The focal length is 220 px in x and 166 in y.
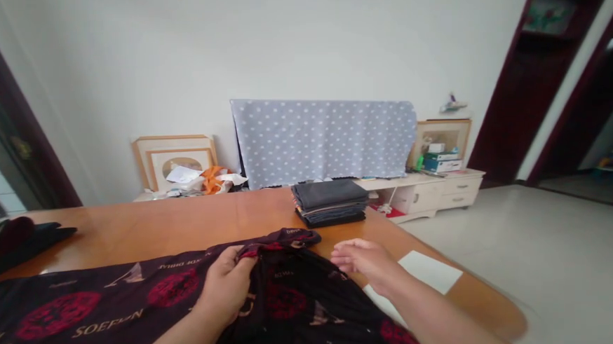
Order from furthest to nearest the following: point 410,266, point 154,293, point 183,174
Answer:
point 183,174
point 410,266
point 154,293

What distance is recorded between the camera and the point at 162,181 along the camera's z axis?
1.504 metres

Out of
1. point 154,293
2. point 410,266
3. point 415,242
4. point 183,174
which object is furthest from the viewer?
point 183,174

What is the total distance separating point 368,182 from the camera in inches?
69.37

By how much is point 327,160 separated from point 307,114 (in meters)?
0.445

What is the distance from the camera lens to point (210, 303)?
0.275 metres

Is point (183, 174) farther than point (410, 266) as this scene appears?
Yes

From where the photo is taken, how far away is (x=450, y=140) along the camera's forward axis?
83.96 inches

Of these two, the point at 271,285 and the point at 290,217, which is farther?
the point at 290,217

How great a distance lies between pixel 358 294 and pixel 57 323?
1.620ft

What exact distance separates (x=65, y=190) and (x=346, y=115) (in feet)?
6.034

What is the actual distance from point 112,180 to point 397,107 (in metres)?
2.173

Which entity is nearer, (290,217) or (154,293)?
(154,293)

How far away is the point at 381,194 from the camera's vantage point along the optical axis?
7.187ft

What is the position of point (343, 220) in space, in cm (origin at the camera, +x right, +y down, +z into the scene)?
(11.1, 19.5, 67.5)

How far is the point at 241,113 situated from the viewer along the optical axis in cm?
128.0

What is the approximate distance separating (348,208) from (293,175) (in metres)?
0.947

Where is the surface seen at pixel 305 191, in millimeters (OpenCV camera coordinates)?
(-4, 80, 679)

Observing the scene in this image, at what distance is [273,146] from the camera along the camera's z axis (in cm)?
143.3

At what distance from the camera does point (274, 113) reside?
135.3cm

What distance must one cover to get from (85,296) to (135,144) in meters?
1.408

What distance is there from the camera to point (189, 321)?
257 mm

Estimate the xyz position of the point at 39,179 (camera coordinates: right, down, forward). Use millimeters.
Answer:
(-1473, 56, 1170)
